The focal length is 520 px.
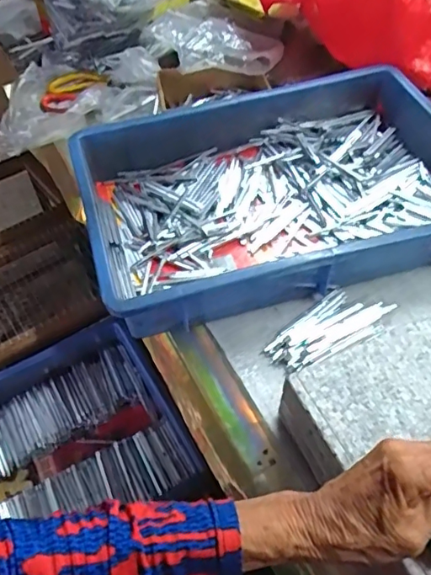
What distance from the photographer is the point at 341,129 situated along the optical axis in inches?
27.73

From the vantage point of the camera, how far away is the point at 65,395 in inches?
31.01

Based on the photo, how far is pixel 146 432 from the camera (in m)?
0.71

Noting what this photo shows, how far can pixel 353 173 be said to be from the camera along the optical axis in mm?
661

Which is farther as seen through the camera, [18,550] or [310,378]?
[310,378]

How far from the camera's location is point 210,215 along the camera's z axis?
62.6cm

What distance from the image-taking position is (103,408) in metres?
0.76

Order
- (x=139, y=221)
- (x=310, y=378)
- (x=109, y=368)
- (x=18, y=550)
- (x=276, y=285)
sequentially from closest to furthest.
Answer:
(x=18, y=550)
(x=310, y=378)
(x=276, y=285)
(x=139, y=221)
(x=109, y=368)

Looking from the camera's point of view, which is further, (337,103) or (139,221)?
(337,103)

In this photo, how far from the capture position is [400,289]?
0.57m

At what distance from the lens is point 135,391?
0.77m

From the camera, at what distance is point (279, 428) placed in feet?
1.53

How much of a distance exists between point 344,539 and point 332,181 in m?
0.46

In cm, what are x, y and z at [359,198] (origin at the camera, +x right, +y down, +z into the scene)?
(16.9, -10.6, 62.6)

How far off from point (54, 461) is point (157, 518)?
1.578 feet

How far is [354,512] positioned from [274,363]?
21.8 cm

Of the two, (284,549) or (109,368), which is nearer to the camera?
(284,549)

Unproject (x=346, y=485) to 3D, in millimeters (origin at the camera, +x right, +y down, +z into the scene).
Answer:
(77, 117, 312)

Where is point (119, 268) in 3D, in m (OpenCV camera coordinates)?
(-0.109, -0.022, 0.584)

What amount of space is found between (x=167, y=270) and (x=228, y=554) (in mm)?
333

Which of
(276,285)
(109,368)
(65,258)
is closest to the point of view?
(276,285)

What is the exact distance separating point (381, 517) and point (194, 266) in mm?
349

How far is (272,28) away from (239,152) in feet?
0.74
